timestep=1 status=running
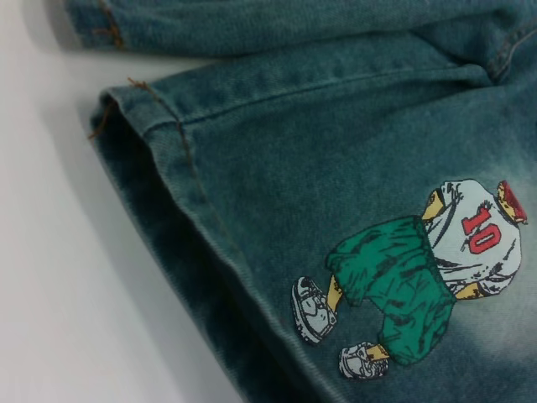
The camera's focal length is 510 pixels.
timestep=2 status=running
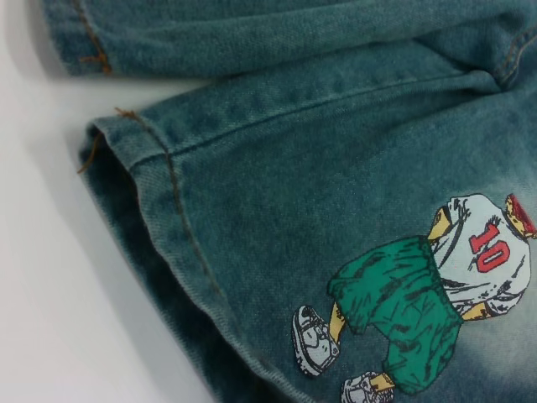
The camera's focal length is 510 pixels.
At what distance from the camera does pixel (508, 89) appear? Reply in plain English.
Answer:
In camera coordinates, pixel (508, 89) has a depth of 0.312 m.
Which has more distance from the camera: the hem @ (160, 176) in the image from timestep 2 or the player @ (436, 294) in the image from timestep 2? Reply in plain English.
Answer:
Depth comparison of the player @ (436, 294) in the image from timestep 2 and the hem @ (160, 176) in the image from timestep 2: the farther is the player.
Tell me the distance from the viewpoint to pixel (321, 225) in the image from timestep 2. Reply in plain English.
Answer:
The camera sees pixel (321, 225) in the image from timestep 2 at a depth of 0.215 m.
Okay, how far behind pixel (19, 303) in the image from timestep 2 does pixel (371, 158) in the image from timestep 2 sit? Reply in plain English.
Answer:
Taking pixel (19, 303) in the image from timestep 2 as the reference, pixel (371, 158) in the image from timestep 2 is farther away by 0.083 m.
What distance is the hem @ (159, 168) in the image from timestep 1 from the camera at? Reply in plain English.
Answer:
From the lens, the hem @ (159, 168) in the image from timestep 1 is about 0.183 m away.
